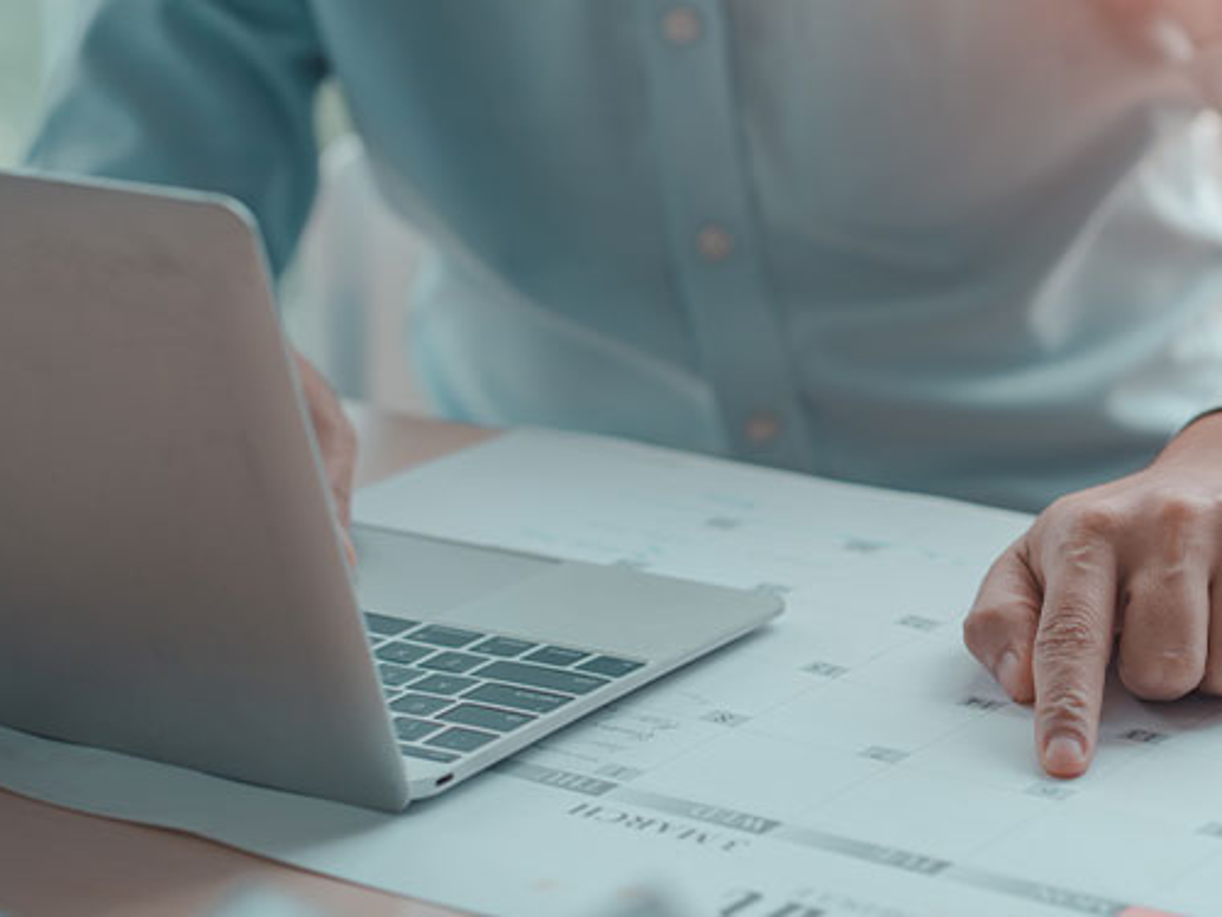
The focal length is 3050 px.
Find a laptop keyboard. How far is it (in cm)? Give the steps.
Position in the image: (476, 684)
Opposite edges: (384, 684), (642, 667)
Apparent size = √((642 - 384)² + (684 - 667)²) = 259 px
Actual size ≈ 10.5 cm
Depth = focal length · actual size / apparent size = 3050 · 10.5 / 259 = 123.6 cm
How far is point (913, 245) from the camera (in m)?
1.765
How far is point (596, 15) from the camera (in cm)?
174.4
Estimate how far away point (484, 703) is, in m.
1.219
